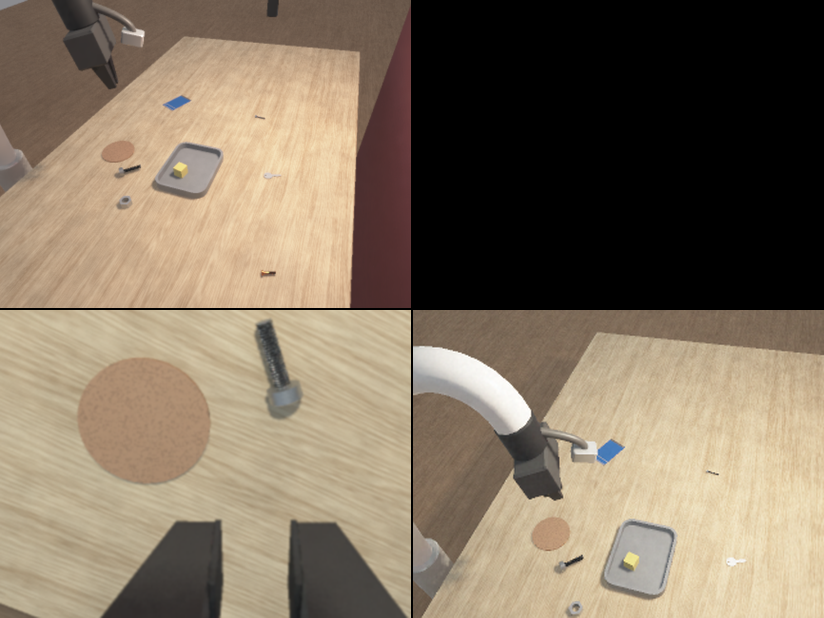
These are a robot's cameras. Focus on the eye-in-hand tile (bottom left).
Is the coaster right of the gripper or left of it? Answer in a sentence.
Pretty sure it's left.
Is the gripper currently to the right of the bolt, so that it must move left?
no
Forward distance along the gripper's pointing direction, fingertips to the coaster? Tell me briefly.
Roughly 22.4 cm.
